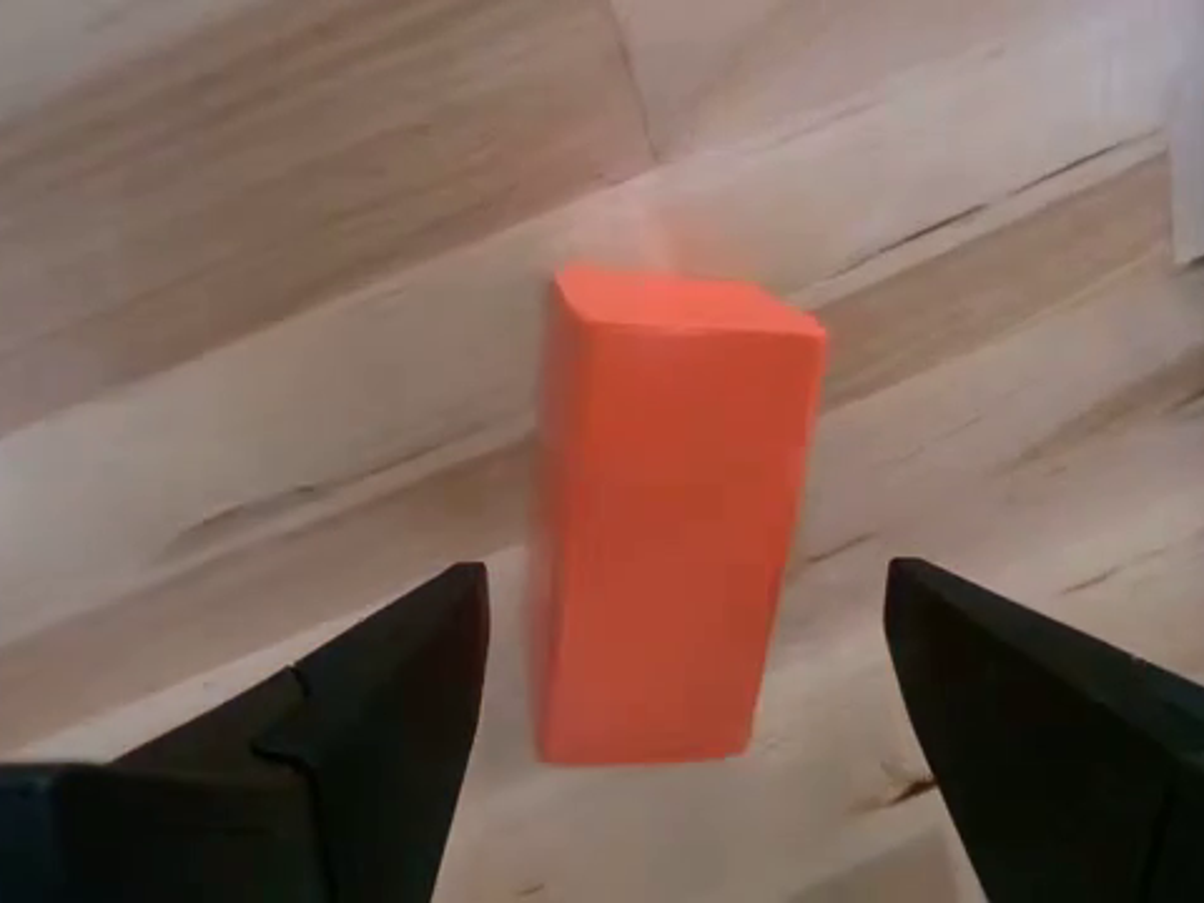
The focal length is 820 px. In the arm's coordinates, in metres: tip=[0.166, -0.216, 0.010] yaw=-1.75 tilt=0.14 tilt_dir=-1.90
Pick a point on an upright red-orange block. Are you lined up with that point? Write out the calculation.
Upright red-orange block: pixel (665, 512)
Where the gripper would land: (700, 590)
Error right in the picture ≈ -0.006 m
Error up in the picture ≈ 0.014 m
Picture right, in the arm's axes = (cos(yaw), sin(yaw)) = (cos(-1.75), sin(-1.75)) = (-0.178, -0.984)
Picture up, in the arm's axes = (-sin(yaw), cos(yaw)) = (0.984, -0.178)
Move = error right × picture right + error up × picture up = -0.006 × (-0.178, -0.984) + 0.014 × (0.984, -0.178) = (0.015, 0.003) m
Target = tip + move = (0.166, -0.216) + (0.015, 0.003) = (0.181, -0.213) m
Distance to move = √(0.015² + 0.003²) = 0.015 m
Lined up (within 0.02 m)? 0.015 < 0.02, so yes
